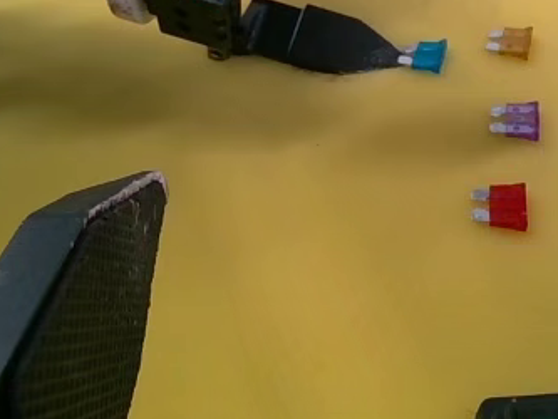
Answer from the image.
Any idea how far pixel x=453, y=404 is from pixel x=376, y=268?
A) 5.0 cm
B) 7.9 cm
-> A)
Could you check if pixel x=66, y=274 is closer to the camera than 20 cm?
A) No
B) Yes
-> B)
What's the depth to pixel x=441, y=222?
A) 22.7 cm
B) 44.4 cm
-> A)
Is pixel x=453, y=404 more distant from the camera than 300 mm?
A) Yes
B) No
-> B)
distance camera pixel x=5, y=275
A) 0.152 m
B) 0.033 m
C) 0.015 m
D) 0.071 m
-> D)
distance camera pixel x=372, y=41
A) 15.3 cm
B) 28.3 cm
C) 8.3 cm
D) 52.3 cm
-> B)
